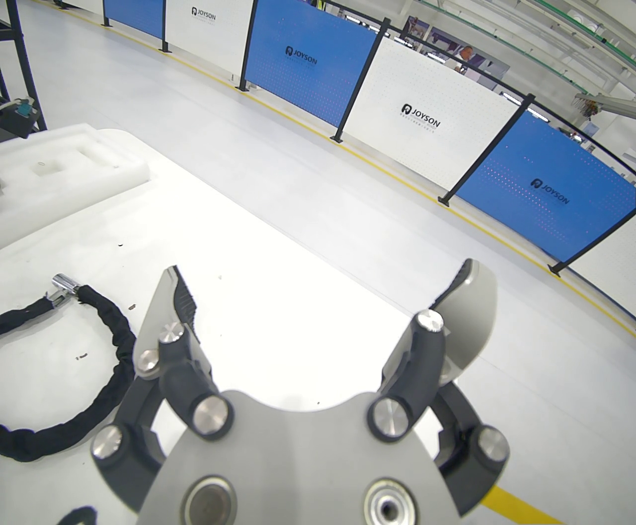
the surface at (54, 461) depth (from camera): 0.214m
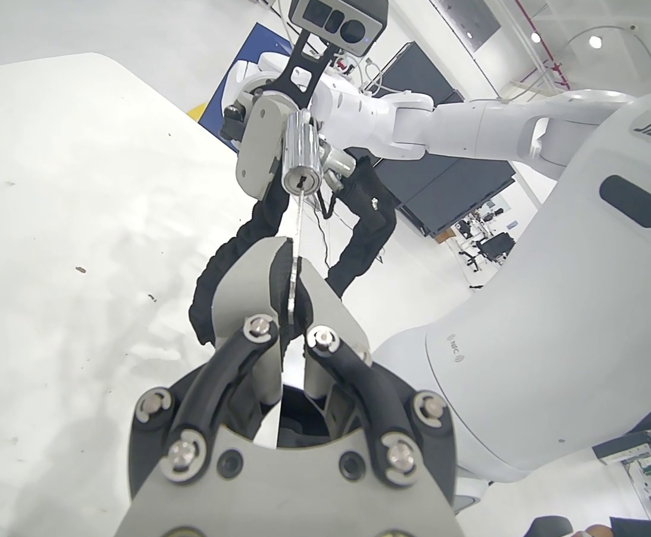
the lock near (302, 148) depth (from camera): 0.136m
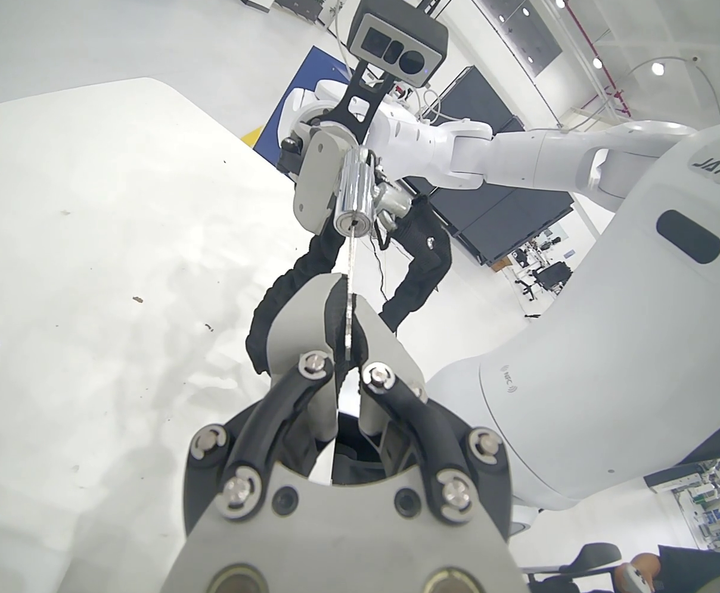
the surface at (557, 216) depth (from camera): 3.971m
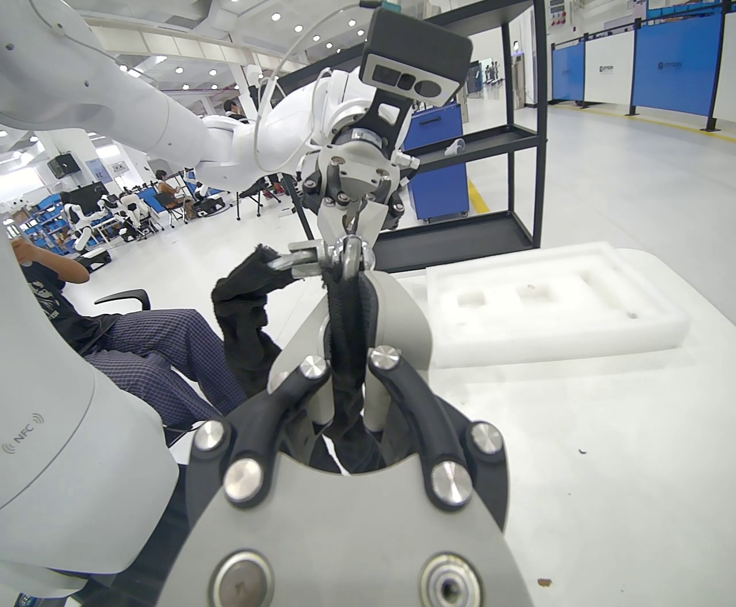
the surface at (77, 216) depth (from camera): 4.081m
